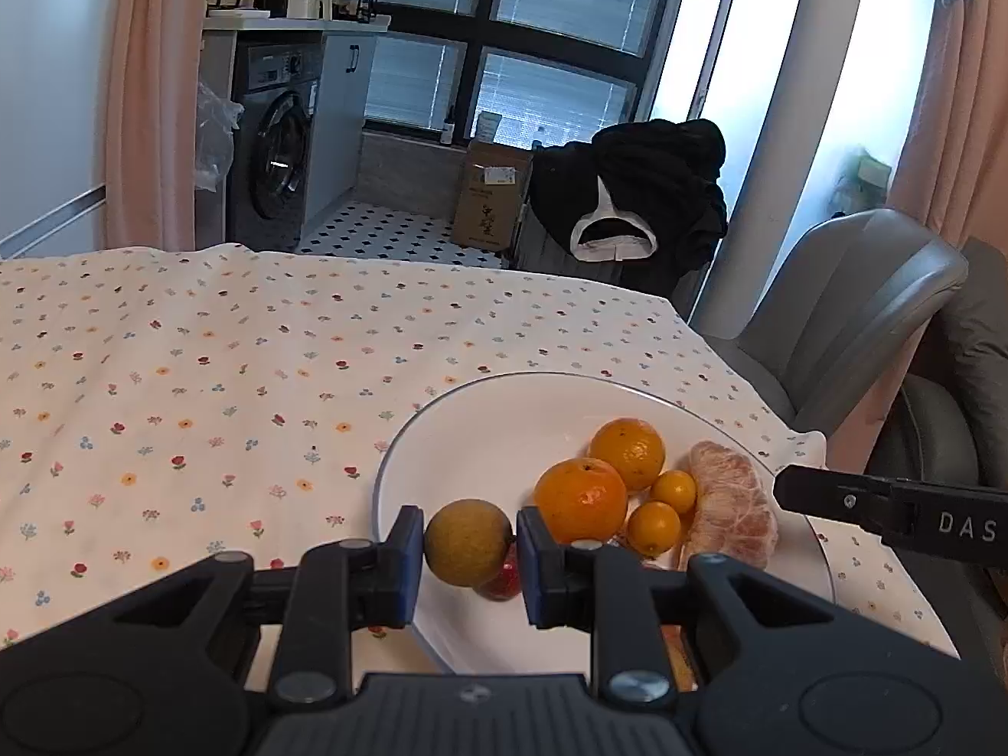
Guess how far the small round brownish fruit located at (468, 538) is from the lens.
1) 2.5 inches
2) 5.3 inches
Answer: 2
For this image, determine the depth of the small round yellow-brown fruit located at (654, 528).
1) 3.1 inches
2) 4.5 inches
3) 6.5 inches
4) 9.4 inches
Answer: 4
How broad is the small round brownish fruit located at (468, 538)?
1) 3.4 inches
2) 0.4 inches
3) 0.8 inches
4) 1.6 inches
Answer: 3
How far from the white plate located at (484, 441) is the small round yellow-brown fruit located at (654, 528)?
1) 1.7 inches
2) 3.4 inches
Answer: 2
